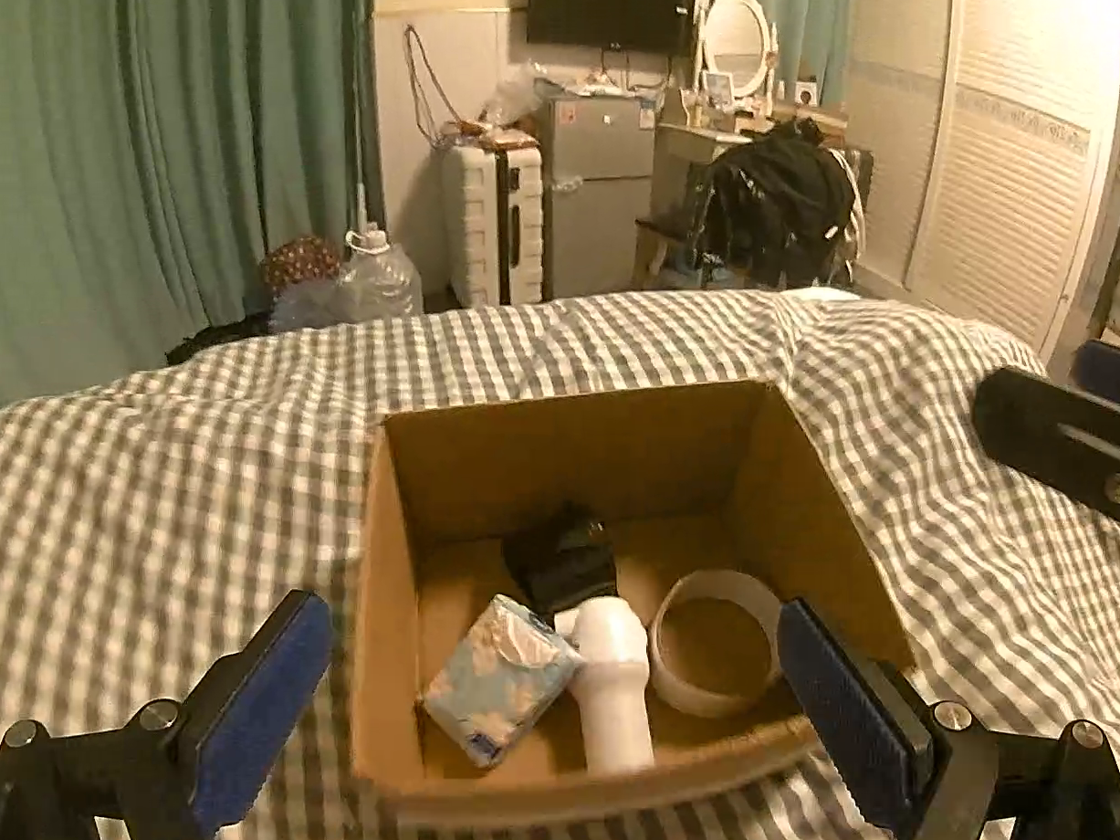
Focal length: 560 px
Query: Compared with 3 cm, is the black container @ x=562, y=560 wider? Return a boolean.
Result: true
Query: what move in the camera's directions, left/right, up/down and forward/back, gets the black container @ x=562, y=560 to where the white bottle @ x=617, y=686 is? Use cm.
Result: right: 2.6 cm, then down: 5.6 cm, then back: 3.9 cm
Query: Could you work out how the pale blue tissue pack @ x=498, y=678 must move to reach the white bottle @ x=617, y=686, in terms of the camera's left/right, up/down and forward/back? Use cm.
Result: right: 5.6 cm, then down: 0.8 cm, then forward: 0.9 cm
